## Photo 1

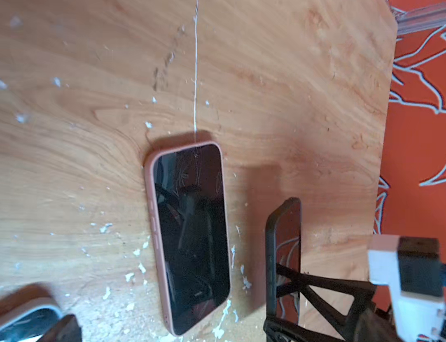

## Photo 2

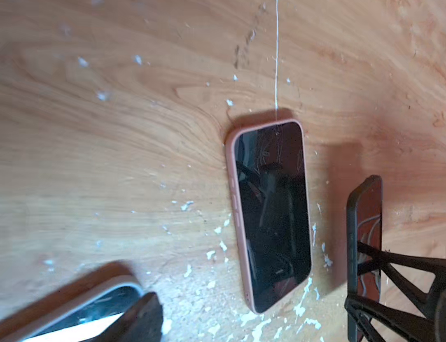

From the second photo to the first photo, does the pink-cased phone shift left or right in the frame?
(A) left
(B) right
(A) left
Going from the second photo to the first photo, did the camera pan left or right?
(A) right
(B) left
(A) right
